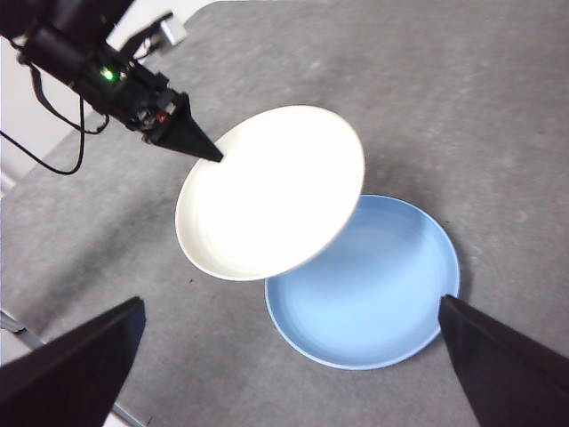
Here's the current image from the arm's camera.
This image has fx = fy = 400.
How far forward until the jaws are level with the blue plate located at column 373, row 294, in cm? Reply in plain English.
Counting only the direction the gripper points, the blue plate located at column 373, row 294 is ahead of the jaw tips by 25.3 cm.
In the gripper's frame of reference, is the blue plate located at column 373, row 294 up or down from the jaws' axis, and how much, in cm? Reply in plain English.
The gripper's vertical error to the blue plate located at column 373, row 294, expressed in its own frame, is 15.9 cm down.
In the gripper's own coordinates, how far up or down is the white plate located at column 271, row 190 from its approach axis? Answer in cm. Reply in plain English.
The up/down offset of the white plate located at column 271, row 190 from the tool axis, in the gripper's frame, is 5.5 cm down.
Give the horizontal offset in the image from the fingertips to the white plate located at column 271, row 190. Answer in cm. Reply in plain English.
Relative to the jaws, the side-to-side position of the white plate located at column 271, row 190 is 2.1 cm to the left.
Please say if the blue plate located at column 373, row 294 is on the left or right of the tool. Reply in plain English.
Relative to the end effector, the blue plate located at column 373, row 294 falls on the right.
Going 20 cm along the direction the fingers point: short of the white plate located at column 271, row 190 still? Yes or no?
yes
